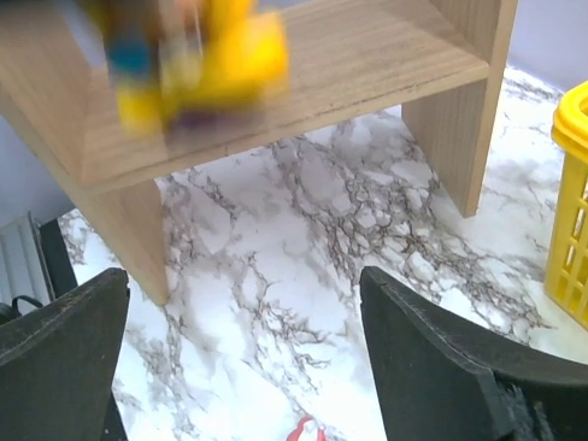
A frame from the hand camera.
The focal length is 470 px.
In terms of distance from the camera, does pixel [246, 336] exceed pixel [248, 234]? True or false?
False.
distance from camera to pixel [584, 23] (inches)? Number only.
24.4
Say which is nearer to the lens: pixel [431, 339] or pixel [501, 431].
pixel [501, 431]
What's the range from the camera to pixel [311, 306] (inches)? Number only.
21.2
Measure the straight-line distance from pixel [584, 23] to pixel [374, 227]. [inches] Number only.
14.8
